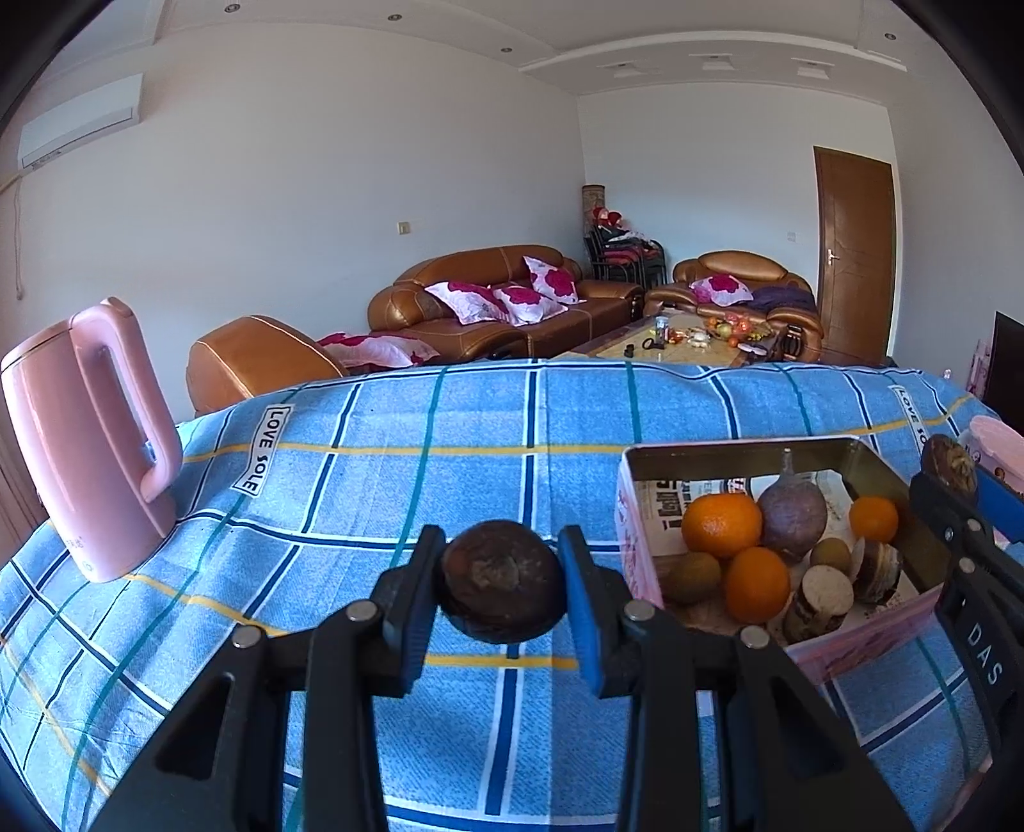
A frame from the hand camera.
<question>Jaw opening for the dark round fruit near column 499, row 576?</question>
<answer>3.5 cm.</answer>
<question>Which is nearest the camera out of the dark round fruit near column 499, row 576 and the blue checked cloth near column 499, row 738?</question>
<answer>The dark round fruit.</answer>
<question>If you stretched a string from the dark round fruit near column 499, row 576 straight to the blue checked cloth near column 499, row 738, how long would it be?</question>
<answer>9.0 cm.</answer>
